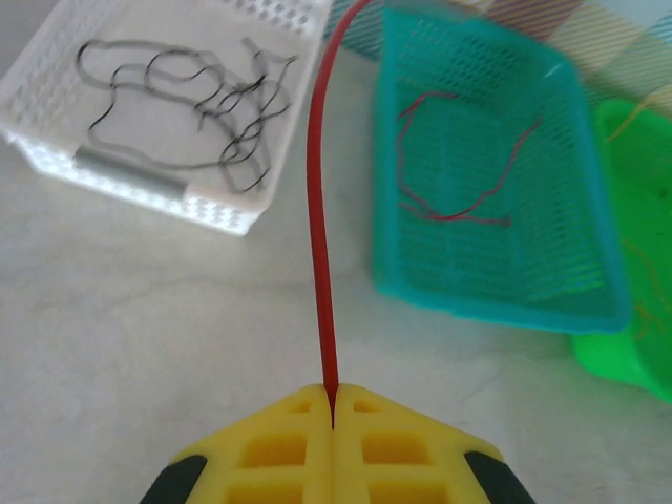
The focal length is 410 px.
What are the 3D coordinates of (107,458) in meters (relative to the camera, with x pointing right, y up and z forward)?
(-0.167, -0.154, 0.307)

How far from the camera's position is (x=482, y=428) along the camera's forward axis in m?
0.415

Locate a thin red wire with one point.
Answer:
(316, 210)

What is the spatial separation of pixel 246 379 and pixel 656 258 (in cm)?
59.7

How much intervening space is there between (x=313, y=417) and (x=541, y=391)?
46.3 cm

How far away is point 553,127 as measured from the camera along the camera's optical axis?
49.9cm

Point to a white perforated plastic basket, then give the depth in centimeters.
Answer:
[159,193], 32.0 centimeters

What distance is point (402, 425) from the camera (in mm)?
72

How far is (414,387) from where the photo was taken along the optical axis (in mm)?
406

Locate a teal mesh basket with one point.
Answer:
(473,299)

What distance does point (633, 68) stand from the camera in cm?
51.6

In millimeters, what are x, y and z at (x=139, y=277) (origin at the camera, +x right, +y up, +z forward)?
(-166, -21, 357)

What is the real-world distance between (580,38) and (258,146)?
1.339ft

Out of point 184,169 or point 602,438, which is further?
point 602,438

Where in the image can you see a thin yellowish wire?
(628, 121)

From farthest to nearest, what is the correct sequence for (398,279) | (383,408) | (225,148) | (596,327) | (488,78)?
1. (488,78)
2. (225,148)
3. (596,327)
4. (398,279)
5. (383,408)

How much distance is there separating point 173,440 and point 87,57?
357mm

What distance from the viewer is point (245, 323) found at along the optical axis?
0.374m

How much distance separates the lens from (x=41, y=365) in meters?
0.313

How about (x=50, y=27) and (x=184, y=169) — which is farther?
(x=184, y=169)

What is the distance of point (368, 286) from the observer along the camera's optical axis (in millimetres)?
427
